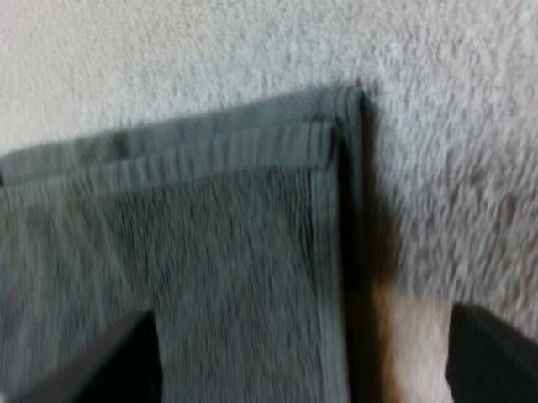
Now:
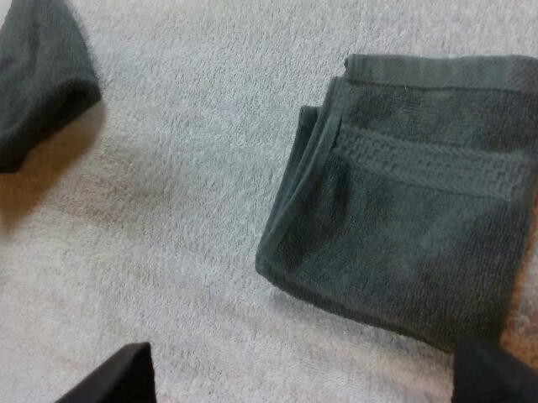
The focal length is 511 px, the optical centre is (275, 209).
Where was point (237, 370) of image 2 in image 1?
out of view
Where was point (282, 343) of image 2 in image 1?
out of view
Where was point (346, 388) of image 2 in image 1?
out of view
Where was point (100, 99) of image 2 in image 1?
out of view
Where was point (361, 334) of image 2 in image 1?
out of view
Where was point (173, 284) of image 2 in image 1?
out of view
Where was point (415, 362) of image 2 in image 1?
out of view
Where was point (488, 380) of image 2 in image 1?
on the gripper
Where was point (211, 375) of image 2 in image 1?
out of view
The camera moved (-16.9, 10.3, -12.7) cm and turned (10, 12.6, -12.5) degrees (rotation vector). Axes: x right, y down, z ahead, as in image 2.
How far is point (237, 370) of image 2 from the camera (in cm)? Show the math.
Same point in image 1: out of view, so can't triangulate
Depth by eye ≈ 34.9 cm
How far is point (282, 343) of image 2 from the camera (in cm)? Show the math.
Same point in image 1: out of view, so can't triangulate
Depth by eye ≈ 33.7 cm
